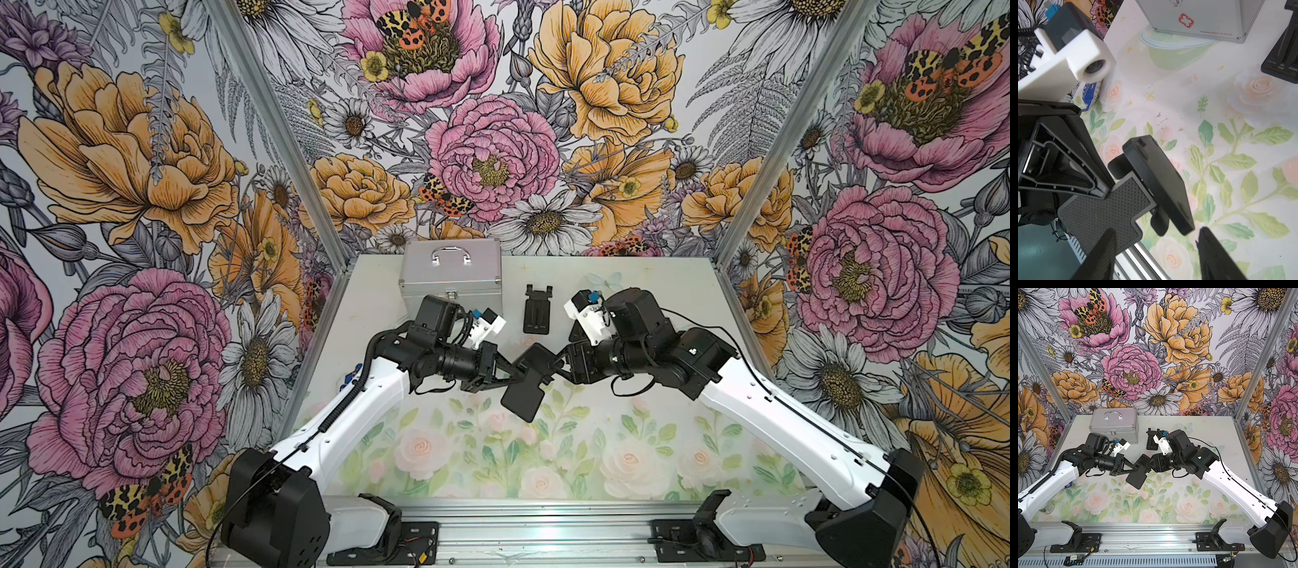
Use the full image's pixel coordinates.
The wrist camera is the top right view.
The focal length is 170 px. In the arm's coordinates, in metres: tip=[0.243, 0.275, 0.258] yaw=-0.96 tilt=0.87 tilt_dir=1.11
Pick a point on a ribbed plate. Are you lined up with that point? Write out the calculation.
Ribbed plate: pixel (1102, 209)
Going straight down, the gripper lands at: (1225, 202)
Error right in the image ≈ -0.071 m
Error up in the image ≈ 0.006 m (as if seen from straight overhead; perspective puts the point's pixel below the landing spot)
Image right, in the arm's axes = (cos(yaw), sin(yaw)) = (cos(-0.96), sin(-0.96)) = (0.574, -0.819)
Image up, in the arm's axes = (-sin(yaw), cos(yaw)) = (0.819, 0.574)
Move = error right * image right + error up * image up = -0.071 * (0.574, -0.819) + 0.006 * (0.819, 0.574) = (-0.036, 0.062) m
New position = tip + move = (0.243, 0.275) + (-0.036, 0.062) = (0.207, 0.337) m
Distance to move = sqrt((-0.036)^2 + 0.062^2) = 0.072 m
Lined up (within 0.02 m)? 0.072 >= 0.02, so no
